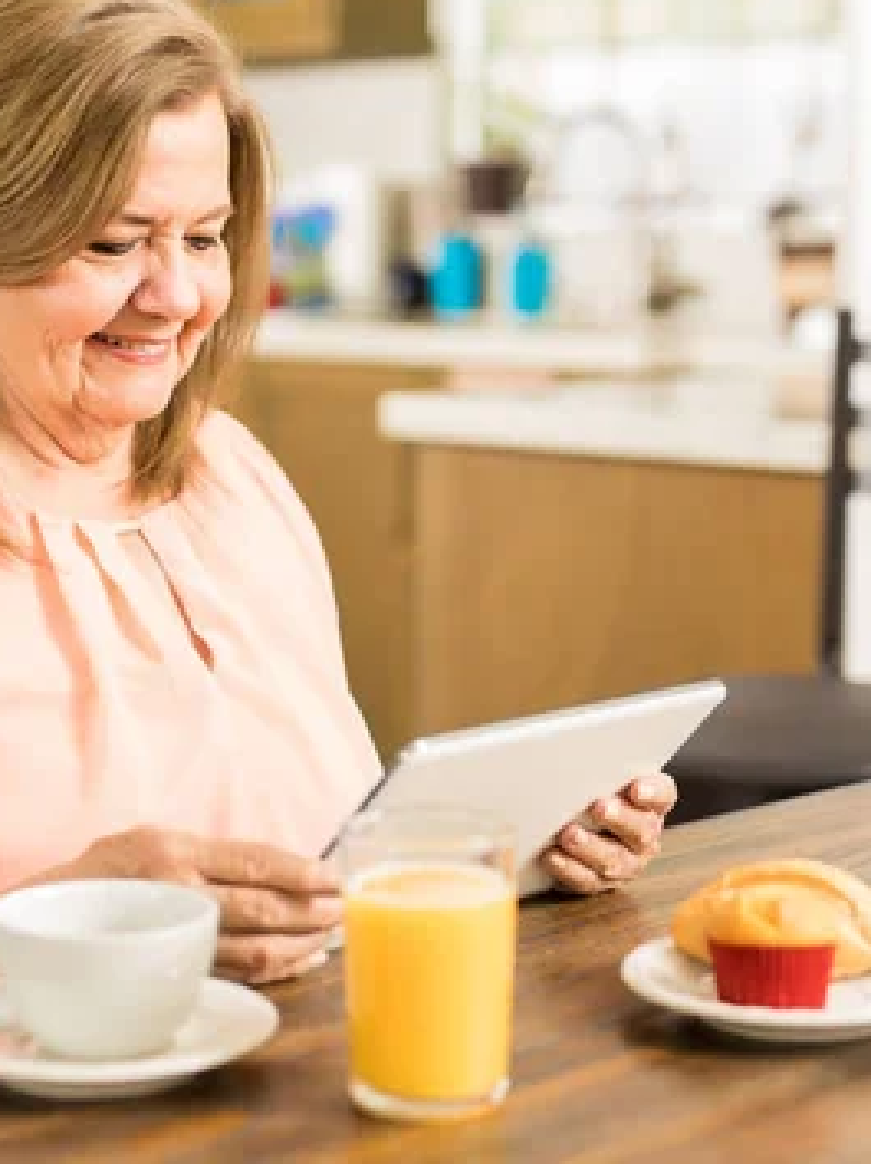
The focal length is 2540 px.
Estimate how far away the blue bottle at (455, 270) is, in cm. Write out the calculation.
Endpoints: (457, 231), (453, 319)
Real span ≈ 17.4 cm
Span in pixels = √((457 − 453)² + (319 − 231)²) = 88 px
Depth = focal length × real span / span in pixels = 2540 × 17.4 / 88 = 502.2 cm
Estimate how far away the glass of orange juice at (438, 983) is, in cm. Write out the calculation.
Endpoints: (423, 808), (438, 1120)
Real span ≈ 12.4 cm
Span in pixels = √((438 − 423)² + (1120 − 808)²) = 312 px
Depth = focal length × real span / span in pixels = 2540 × 12.4 / 312 = 100.9 cm
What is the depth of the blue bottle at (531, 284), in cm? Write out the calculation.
Endpoints: (532, 239), (529, 320)
Real span ≈ 15.8 cm
Span in pixels = √((532 − 529)² + (320 − 239)²) = 81 px
Depth = focal length × real span / span in pixels = 2540 × 15.8 / 81 = 495.5 cm
